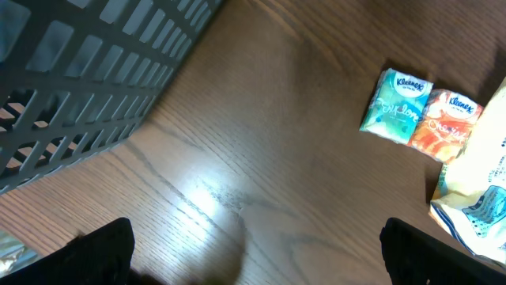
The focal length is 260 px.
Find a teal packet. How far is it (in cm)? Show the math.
Location: (403, 91)
Endpoints: (385, 137), (407, 75)
Size in the image = sqrt((407 - 385)^2 + (137 - 75)^2) = 66 px
True size ≈ 7.2 cm
Distance from the camera = focal length * true size / size in the image = 260 * 7.2 / 66 = 28.4 cm
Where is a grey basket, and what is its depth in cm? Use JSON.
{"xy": [93, 52], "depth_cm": 15.2}
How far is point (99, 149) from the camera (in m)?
0.251
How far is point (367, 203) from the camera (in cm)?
32.8
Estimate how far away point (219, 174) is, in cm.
33.2
